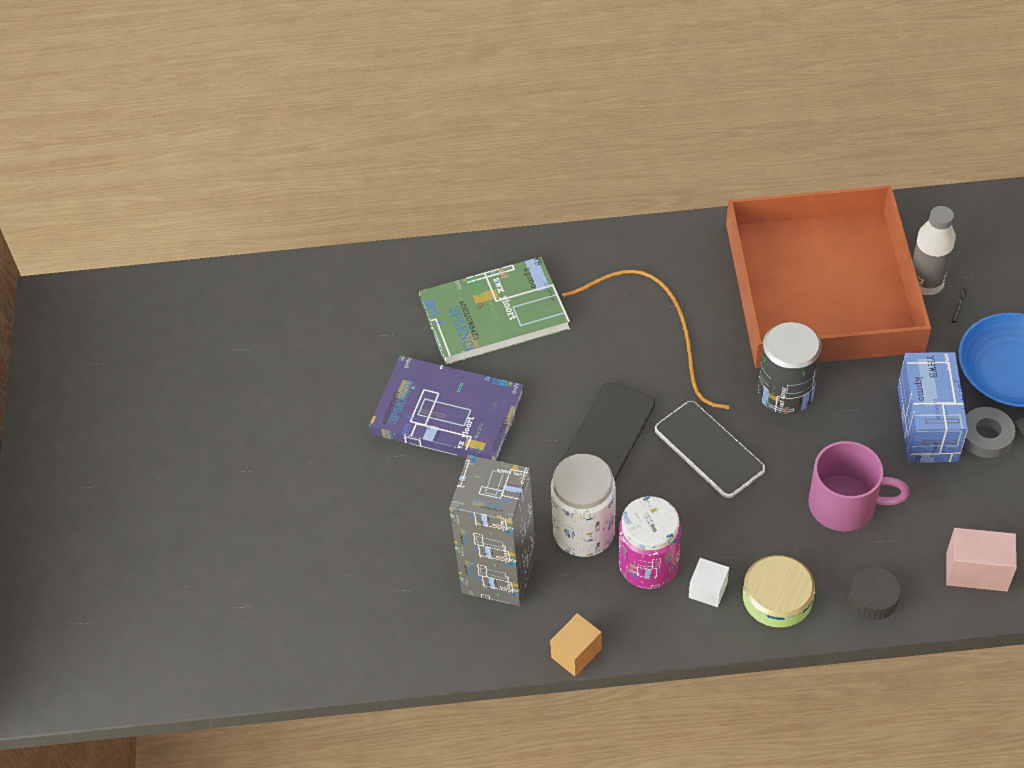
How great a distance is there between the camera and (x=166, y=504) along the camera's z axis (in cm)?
223.4

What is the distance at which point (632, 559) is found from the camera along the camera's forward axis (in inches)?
81.84

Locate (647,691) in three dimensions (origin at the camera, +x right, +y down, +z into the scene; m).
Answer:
(0.230, 0.523, 2.938)

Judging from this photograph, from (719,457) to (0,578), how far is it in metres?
0.927

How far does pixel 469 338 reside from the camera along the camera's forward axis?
7.694ft

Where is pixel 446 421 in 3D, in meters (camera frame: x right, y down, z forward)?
(-0.086, 0.049, 2.267)

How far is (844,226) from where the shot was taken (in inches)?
96.42

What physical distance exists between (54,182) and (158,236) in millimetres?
292

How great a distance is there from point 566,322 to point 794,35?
1733mm

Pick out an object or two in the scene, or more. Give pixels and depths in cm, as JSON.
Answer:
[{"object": "bottle", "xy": [934, 250], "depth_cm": 229.8}]

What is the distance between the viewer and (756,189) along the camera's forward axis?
3.586 metres

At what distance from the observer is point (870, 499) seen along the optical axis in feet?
6.948

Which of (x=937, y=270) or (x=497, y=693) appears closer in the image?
(x=497, y=693)

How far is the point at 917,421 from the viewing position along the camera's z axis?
85.14 inches

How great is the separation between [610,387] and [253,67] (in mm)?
1864

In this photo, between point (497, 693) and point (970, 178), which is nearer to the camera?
point (497, 693)

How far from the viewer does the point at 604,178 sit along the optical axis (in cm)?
362.4

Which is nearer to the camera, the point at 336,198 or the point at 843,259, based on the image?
the point at 843,259
